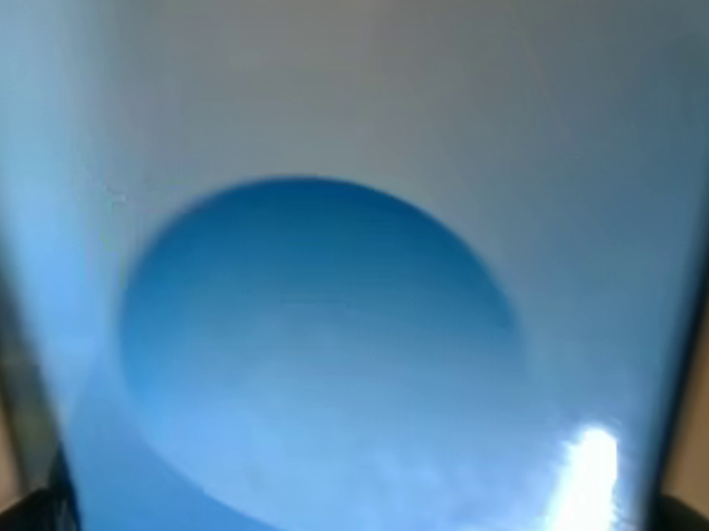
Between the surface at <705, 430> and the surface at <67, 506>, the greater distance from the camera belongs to the surface at <705, 430>.
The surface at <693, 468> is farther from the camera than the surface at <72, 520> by 665 millimeters.
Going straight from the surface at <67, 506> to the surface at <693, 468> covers 782 millimeters.
